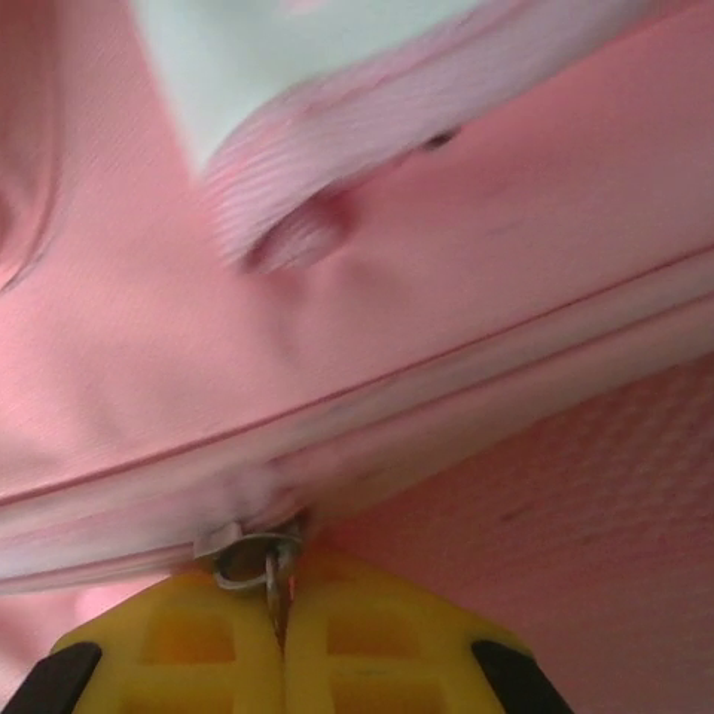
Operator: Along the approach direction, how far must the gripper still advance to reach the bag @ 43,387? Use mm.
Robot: 9 mm
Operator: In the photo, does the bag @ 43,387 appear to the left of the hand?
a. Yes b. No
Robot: a. Yes
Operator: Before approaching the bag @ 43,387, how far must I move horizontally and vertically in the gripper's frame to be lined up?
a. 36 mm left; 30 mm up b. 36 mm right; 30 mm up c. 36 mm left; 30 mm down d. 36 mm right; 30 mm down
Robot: a. 36 mm left; 30 mm up
